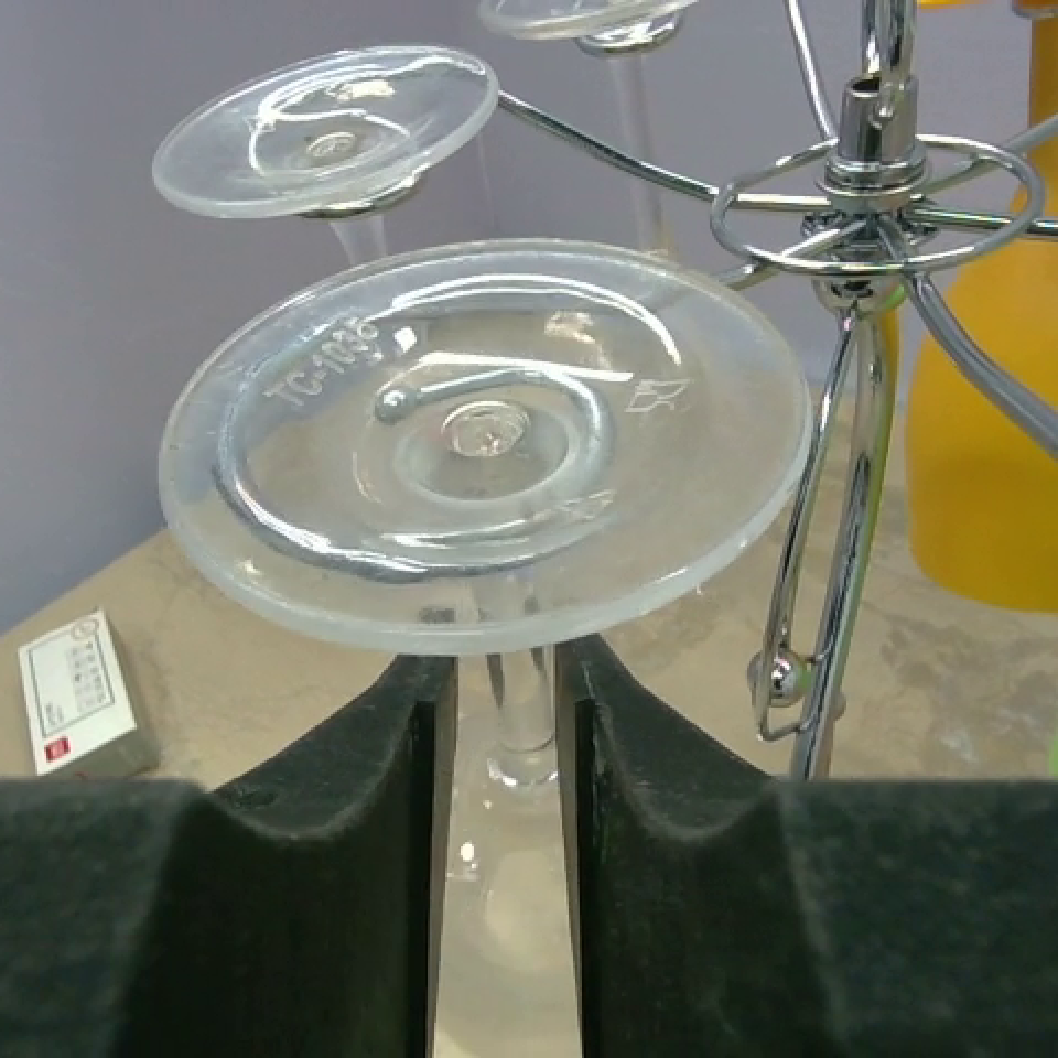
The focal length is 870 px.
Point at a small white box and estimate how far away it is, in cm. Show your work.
Location: (89, 732)
Edge pixels: (30, 726), (126, 688)
Size in pixels = √((126 − 30)² + (726 − 688)²) = 103 px
Physical size ≈ 5.7 cm
Depth = focal length × physical size / size in pixels = 870 × 5.7 / 103 = 48.1 cm
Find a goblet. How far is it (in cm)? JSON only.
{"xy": [402, 424], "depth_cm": 10.3}
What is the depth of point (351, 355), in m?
0.108
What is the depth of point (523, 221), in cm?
82.9
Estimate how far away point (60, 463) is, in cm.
62.7
